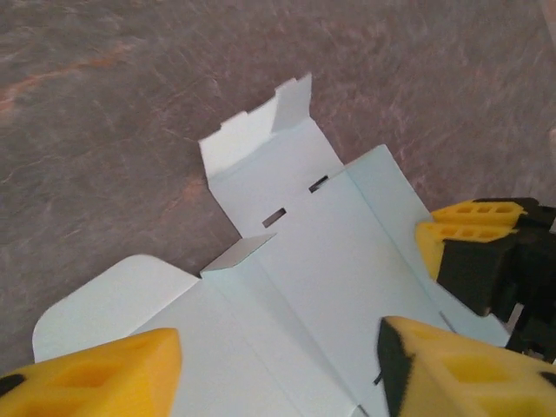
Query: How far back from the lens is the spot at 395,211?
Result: About 269 millimetres.
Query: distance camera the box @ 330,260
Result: About 258 millimetres.
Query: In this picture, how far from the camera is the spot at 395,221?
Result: About 273 millimetres.
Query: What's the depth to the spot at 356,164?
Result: About 276 millimetres.
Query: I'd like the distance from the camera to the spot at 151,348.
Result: About 79 millimetres.
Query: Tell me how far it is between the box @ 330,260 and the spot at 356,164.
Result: About 80 millimetres.
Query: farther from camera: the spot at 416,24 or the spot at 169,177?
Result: The spot at 416,24.
